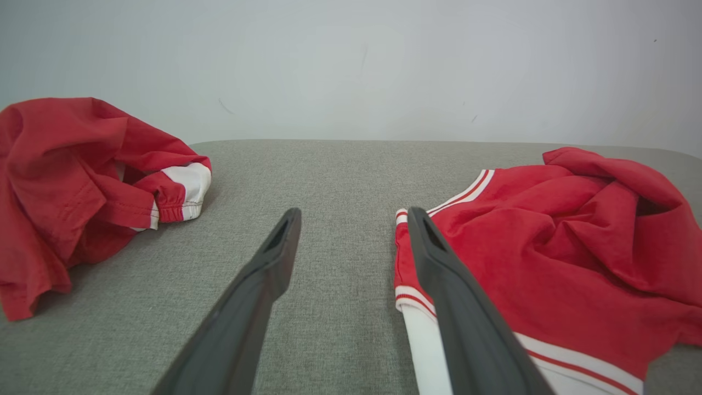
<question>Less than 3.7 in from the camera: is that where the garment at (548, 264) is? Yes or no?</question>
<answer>No.</answer>
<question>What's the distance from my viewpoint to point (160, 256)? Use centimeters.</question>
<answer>The camera is 21.9 cm from point (160, 256).</answer>
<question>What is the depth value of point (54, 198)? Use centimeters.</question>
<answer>Point (54, 198) sits about 17.1 cm away.</answer>
